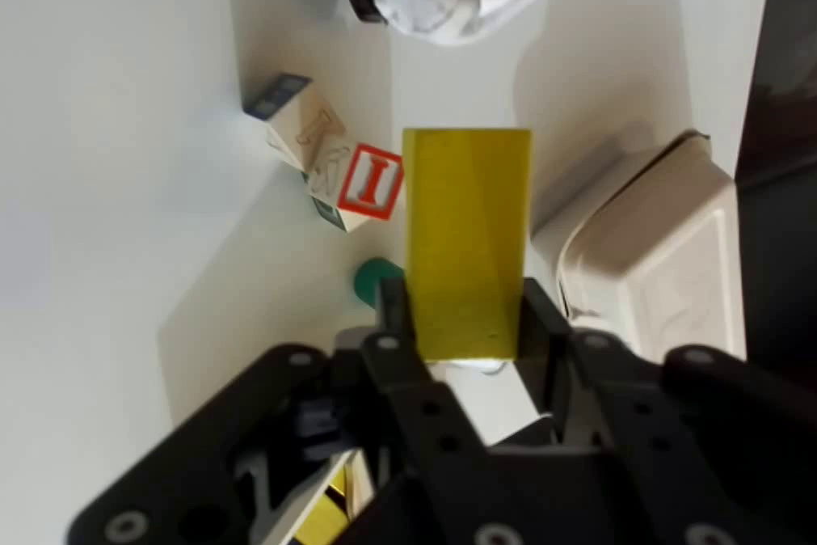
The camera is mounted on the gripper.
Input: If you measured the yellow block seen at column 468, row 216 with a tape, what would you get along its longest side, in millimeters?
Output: About 59 millimeters.
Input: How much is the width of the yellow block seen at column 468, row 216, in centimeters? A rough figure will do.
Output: About 3 centimeters.
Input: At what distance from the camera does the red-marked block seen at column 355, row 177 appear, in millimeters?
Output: About 255 millimeters.
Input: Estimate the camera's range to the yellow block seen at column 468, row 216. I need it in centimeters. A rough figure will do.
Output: About 15 centimeters.
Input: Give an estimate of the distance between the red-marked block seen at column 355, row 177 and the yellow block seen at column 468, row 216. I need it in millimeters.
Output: About 116 millimeters.
